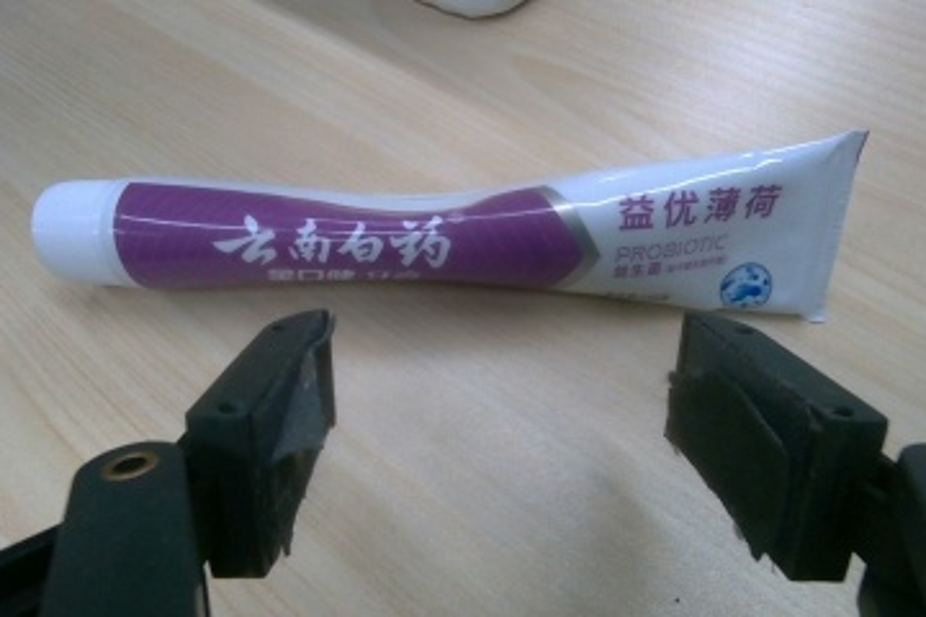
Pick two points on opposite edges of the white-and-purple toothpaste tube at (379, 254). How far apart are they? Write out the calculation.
Physical span ≈ 19.1 cm
Endpoints: (57, 275), (840, 225)
Apparent span = √((840 - 57)² + (275 - 225)²) = 785 px
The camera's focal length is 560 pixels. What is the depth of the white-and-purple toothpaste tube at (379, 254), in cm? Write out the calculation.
Distance = focal length · physical span / apparent span = 560 · 19.1 / 785 = 13.6 cm
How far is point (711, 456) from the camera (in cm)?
8.7
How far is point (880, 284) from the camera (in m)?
0.149
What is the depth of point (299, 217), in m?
0.127
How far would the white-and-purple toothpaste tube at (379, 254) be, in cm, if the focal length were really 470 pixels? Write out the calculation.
Distance = focal length · physical span / apparent span = 470 · 19.1 / 785 = 11.4 cm
